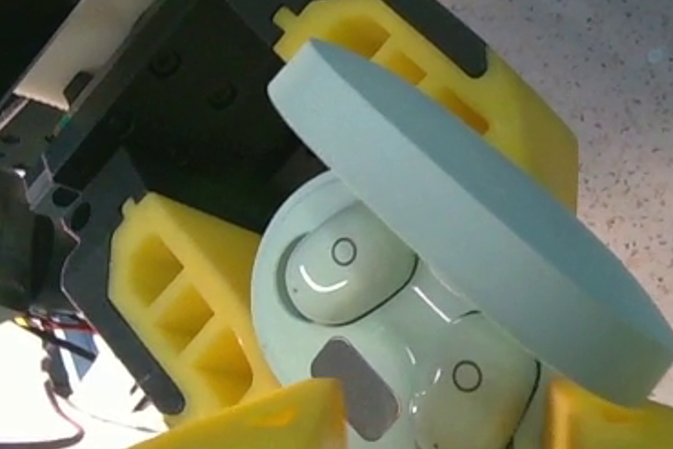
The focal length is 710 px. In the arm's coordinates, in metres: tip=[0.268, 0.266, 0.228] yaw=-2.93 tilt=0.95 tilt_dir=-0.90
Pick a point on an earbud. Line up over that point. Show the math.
Earbud: pixel (350, 266)
Going straight down, the gripper lands at: (459, 415)
Gap right in the image ≈ -0.014 m
Gap up in the image ≈ 0.020 m
Image right, in the arm's axes = (cos(yaw), sin(yaw)) = (cos(-2.93), sin(-2.93)) = (-0.978, -0.210)
Image up, in the arm's axes = (-sin(yaw), cos(yaw)) = (0.210, -0.978)
Move = gap right · image right + gap up · image up = -0.014 · (-0.978, -0.210) + 0.020 · (0.210, -0.978) = (0.018, -0.017) m
New position = tip + move = (0.268, 0.266) + (0.018, -0.017) = (0.286, 0.249) m
Distance to move = √(0.018² + (-0.017)²) = 0.025 m
Lined up already (within 0.02 m)? 0.025 ≥ 0.02, so no
